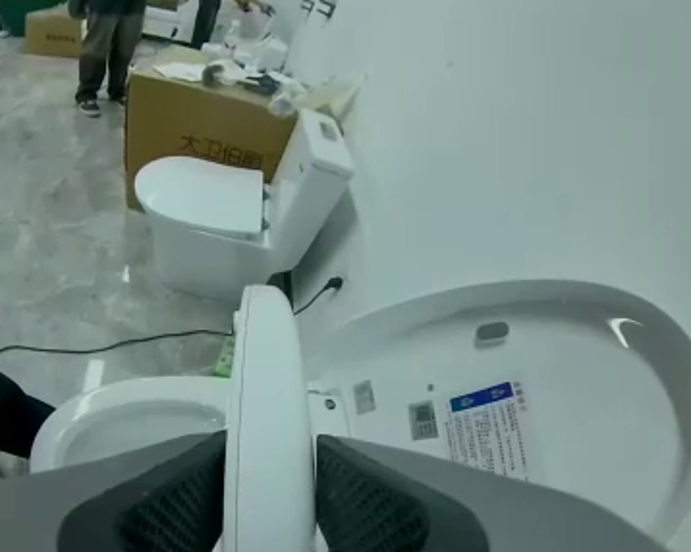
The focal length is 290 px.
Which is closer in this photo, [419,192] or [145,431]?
[145,431]

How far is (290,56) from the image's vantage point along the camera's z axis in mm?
2652

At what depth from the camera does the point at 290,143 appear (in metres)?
0.93

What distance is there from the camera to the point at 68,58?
1.75 meters

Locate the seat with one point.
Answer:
[261,371]

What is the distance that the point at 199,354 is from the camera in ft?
3.07

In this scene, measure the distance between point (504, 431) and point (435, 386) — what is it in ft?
0.35

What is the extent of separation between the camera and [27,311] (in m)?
0.64

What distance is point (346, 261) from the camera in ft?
2.91

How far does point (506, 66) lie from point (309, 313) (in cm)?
87.2

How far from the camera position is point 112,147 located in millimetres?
1323

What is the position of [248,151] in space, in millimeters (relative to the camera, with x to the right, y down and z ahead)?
(-371, -505, 1076)

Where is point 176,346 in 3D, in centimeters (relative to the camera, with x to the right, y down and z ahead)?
(-59.7, 25.1, 90.4)

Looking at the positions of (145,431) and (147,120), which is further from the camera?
(147,120)

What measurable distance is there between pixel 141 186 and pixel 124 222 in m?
0.52

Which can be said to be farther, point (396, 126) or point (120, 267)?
point (120, 267)

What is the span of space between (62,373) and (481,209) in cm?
120.2

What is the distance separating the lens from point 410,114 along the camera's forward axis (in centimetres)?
74.8
